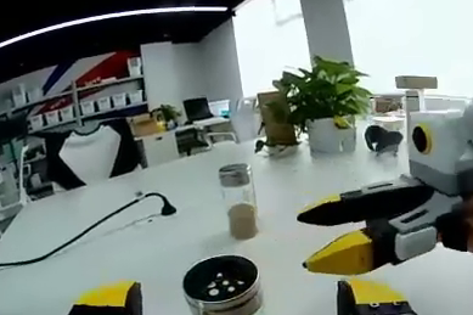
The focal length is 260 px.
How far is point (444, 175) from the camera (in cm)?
15.3
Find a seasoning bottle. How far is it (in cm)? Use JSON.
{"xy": [237, 185], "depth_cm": 40.6}
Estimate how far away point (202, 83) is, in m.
5.370
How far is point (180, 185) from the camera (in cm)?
78.9
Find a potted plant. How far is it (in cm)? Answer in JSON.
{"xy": [326, 97], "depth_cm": 86.0}
